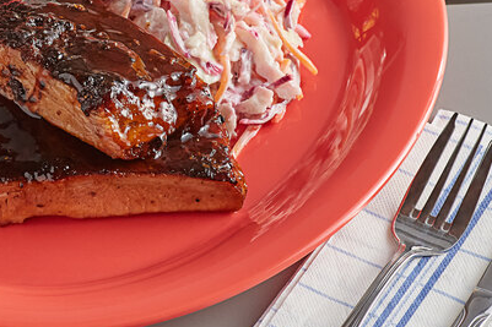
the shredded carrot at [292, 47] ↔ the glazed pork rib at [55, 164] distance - 14 centimetres.
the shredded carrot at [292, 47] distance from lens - 75 centimetres.
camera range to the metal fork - 67 centimetres.
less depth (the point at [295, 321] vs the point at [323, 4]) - The point at [295, 321].
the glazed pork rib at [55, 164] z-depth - 67 centimetres.
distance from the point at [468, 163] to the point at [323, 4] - 13 centimetres.
